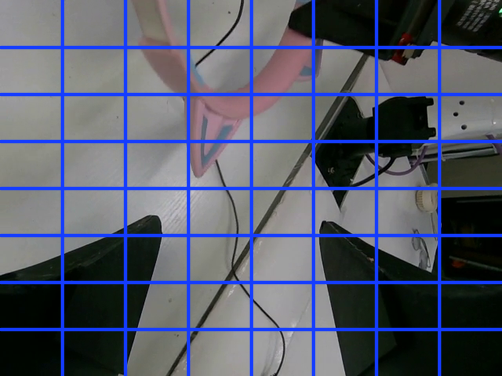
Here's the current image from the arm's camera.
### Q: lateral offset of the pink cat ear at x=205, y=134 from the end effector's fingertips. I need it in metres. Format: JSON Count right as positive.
{"right_m": -0.024}

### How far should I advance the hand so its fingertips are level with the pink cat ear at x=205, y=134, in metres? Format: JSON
{"value_m": 0.073}

